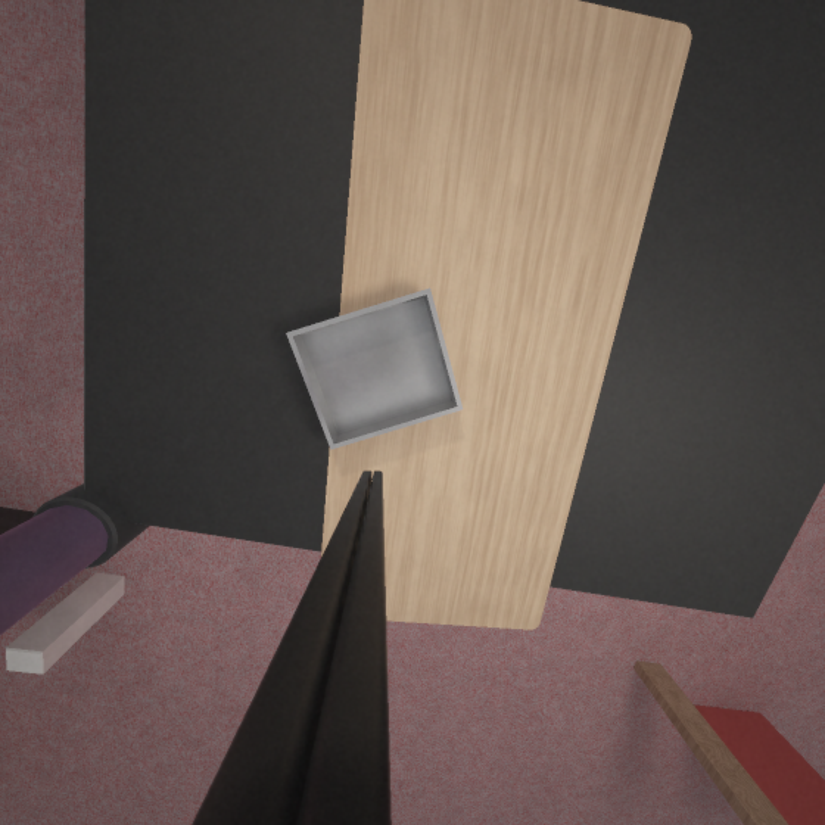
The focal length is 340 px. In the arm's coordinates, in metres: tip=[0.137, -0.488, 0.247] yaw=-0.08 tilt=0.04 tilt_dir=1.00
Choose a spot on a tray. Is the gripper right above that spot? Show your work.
Tray: at (377, 369)
Where the gripper would land: (385, 382)
Offset right in the picture ≈ -0.009 m
Offset up in the picture ≈ 0.015 m
Picture right, in the arm's axes = (cos(yaw), sin(yaw)) = (cos(-0.08), sin(-0.08)) = (0.997, -0.080)
Picture up, in the arm's axes = (-sin(yaw), cos(yaw)) = (0.080, 0.997)
Move = offset right × picture right + offset up × picture up = -0.009 × (0.997, -0.080) + 0.015 × (0.080, 0.997) = (-0.008, 0.016) m
Goal = tip + move = (0.137, -0.488) + (-0.008, 0.016) = (0.129, -0.472) m
Distance to move = √((-0.008)² + 0.016²) = 0.018 m
Lined up (within 0.02 m)? 0.018 < 0.02, so yes
